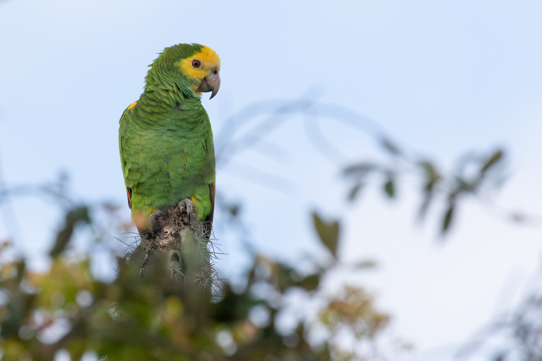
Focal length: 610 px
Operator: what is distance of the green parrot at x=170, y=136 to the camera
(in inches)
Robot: 27.5
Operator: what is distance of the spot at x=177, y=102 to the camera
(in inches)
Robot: 28.7
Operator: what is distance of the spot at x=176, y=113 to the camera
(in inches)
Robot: 28.2
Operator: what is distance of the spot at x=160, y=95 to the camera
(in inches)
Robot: 28.4
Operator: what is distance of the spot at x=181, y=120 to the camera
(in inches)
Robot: 28.1
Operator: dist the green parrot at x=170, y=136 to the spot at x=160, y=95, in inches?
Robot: 2.3
